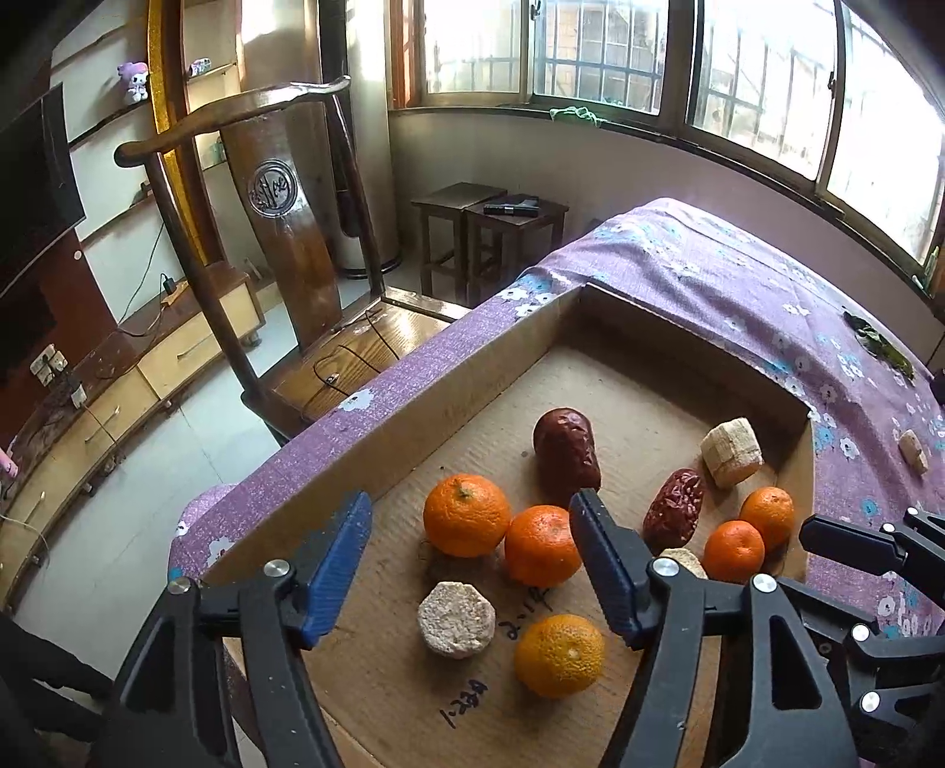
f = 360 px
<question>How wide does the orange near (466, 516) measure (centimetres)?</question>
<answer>about 3.5 centimetres</answer>
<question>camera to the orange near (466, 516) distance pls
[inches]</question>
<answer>about 5.4 inches</answer>
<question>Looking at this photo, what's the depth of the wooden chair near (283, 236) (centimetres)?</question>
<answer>about 51.7 centimetres</answer>
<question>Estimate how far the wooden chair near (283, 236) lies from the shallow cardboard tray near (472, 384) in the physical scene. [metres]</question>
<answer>about 0.527 metres</answer>
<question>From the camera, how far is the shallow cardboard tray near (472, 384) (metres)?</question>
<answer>about 0.200 metres</answer>
